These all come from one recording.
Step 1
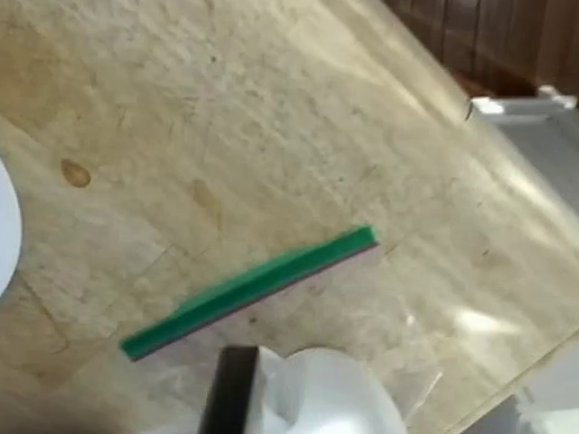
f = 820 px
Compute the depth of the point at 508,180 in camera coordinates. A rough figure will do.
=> 478 mm.
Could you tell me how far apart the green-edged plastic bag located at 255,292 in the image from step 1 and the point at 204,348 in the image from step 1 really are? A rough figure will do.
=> 53 mm.
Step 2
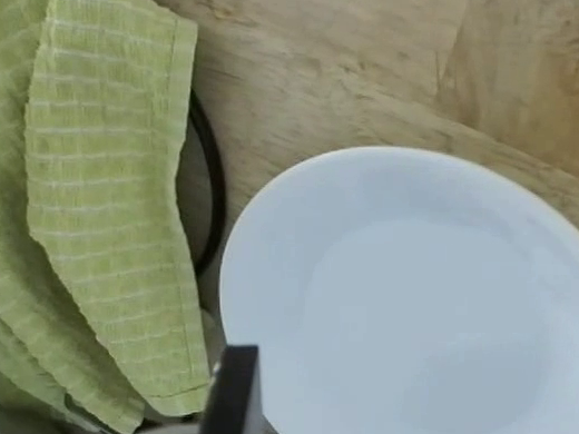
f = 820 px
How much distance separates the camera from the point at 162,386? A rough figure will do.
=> 361 mm.
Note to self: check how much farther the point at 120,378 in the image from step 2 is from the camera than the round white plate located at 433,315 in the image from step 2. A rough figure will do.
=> 87 mm.
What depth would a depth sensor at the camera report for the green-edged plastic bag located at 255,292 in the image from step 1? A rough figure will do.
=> 497 mm.
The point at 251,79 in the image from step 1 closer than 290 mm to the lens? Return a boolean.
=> False
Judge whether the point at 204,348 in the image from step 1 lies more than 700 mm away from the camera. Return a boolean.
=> False
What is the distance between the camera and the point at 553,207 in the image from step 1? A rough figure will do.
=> 490 mm.
